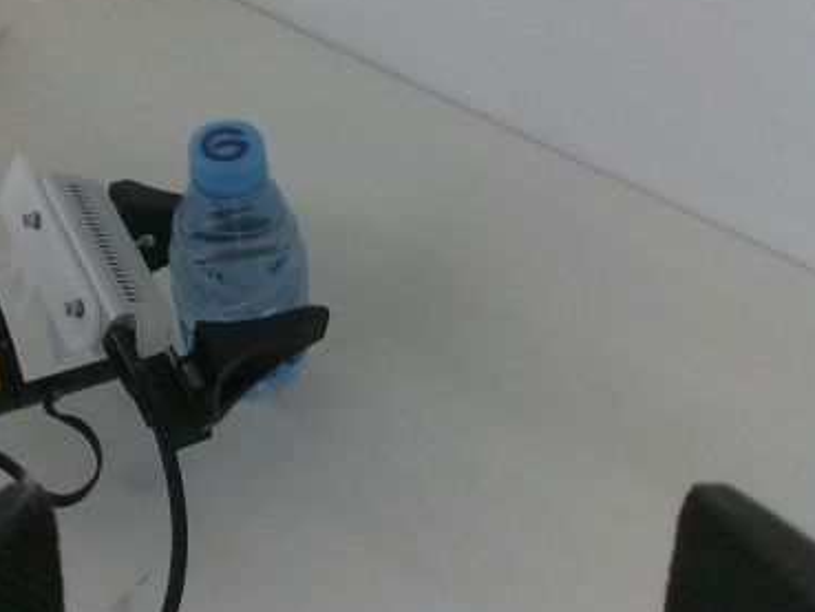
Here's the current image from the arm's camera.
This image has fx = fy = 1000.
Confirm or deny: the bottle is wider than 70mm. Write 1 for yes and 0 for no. 0
